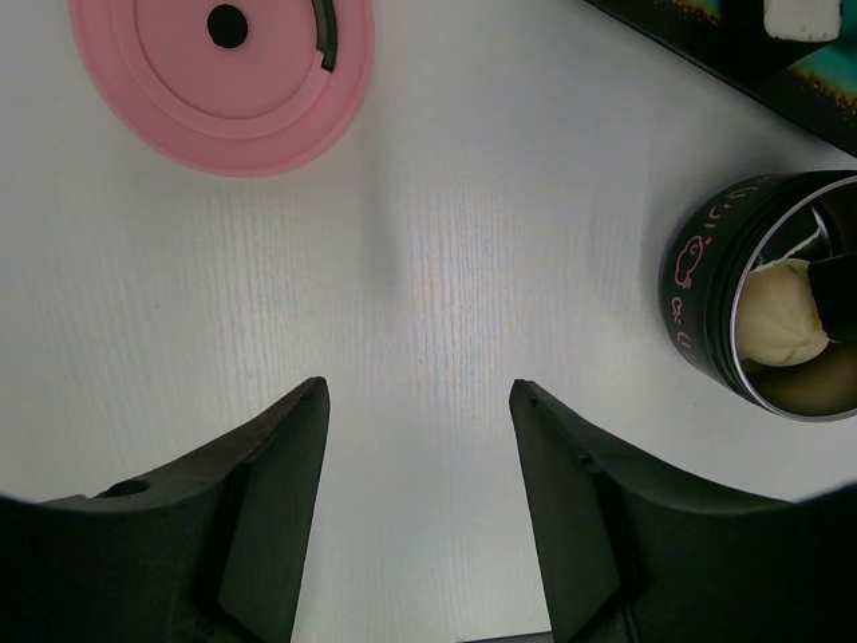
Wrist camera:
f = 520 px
Input: lateral offset of the dark tray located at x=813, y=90 from the gripper fingers?
Output: Centering the tool tip on the dark tray calls for a sideways translation of 19.0cm right.
Input: Horizontal alignment with the pink lid requires moving which way, left or right?
Output: In the photo, the pink lid is found to the left of the gripper.
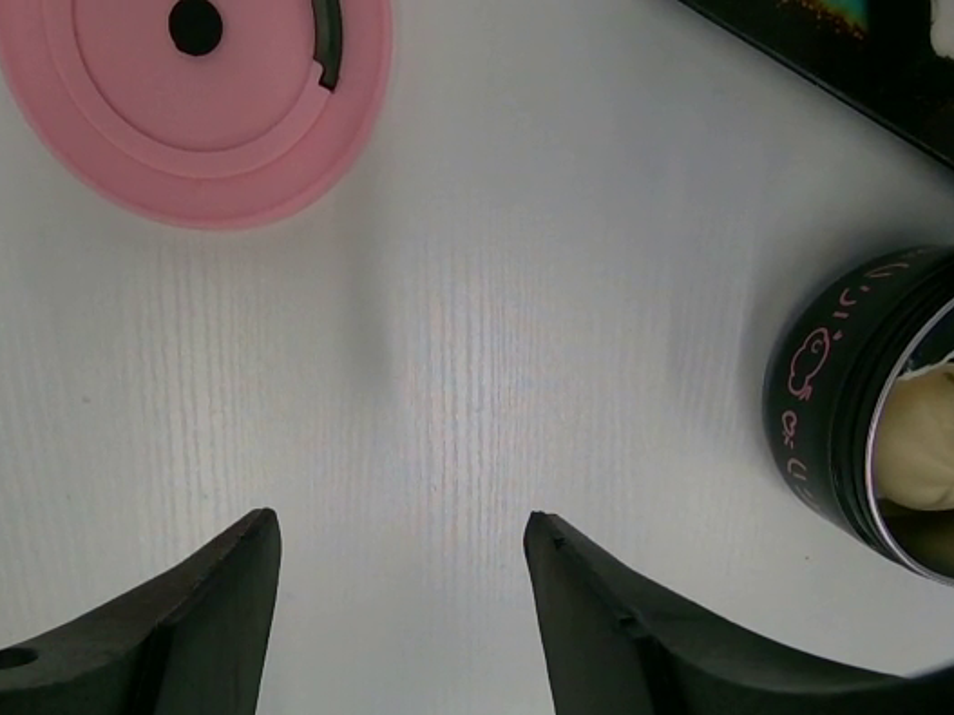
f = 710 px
Input: lateral offset of the pink lid from the gripper fingers?
Output: Centering the tool tip on the pink lid calls for a sideways translation of 6.6cm left.
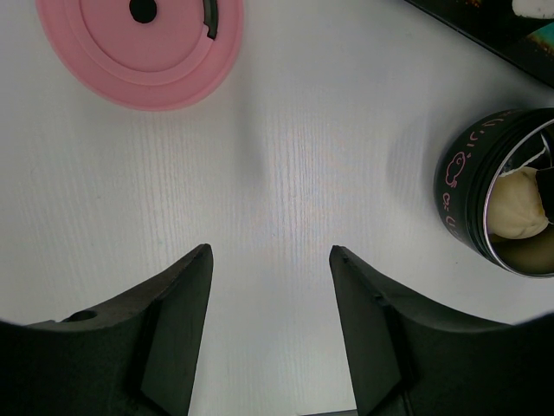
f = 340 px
Input: lateral offset of the pink lid from the gripper fingers?
Output: Centering the tool tip on the pink lid calls for a sideways translation of 7.8cm left.
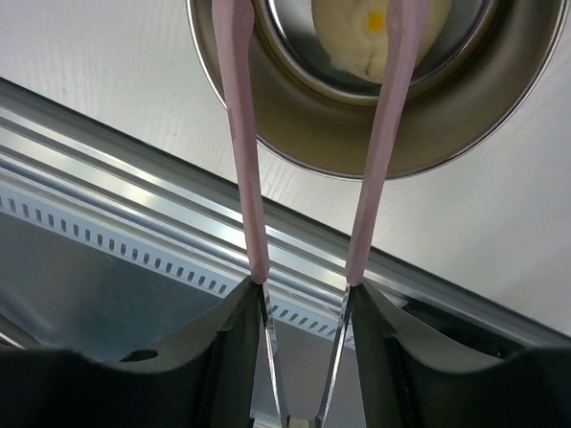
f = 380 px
Input: lateral offset of the round beige bun from the gripper fingers?
Output: Centering the tool tip on the round beige bun calls for a sideways translation of 1.7cm right.
